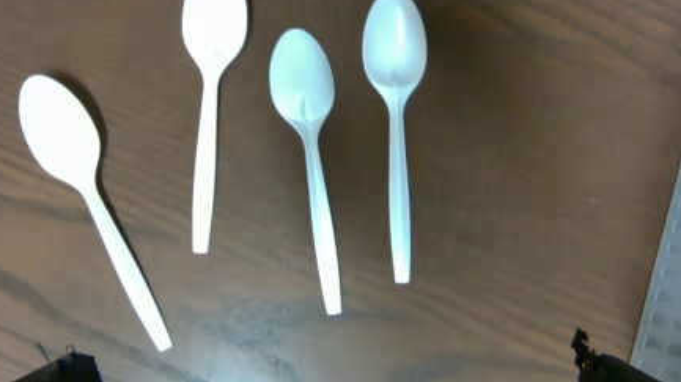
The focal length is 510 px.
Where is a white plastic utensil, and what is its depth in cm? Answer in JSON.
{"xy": [301, 76], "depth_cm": 29.7}
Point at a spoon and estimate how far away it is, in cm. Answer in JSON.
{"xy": [58, 129], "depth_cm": 28.5}
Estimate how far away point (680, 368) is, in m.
0.247
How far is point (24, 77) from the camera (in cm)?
29.6
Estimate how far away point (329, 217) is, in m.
0.294
